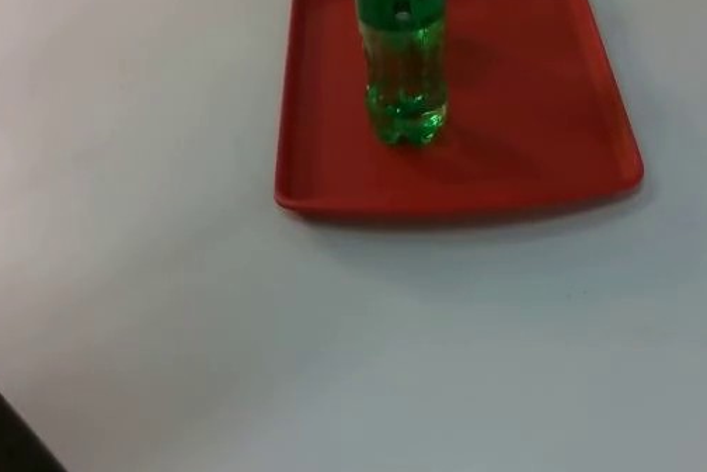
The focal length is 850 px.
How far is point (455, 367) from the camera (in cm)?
49.9
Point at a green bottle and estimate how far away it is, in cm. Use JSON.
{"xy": [400, 3], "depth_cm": 54.9}
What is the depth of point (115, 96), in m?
0.706
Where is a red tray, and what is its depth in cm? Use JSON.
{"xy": [537, 134], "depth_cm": 63.6}
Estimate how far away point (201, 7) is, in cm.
79.4
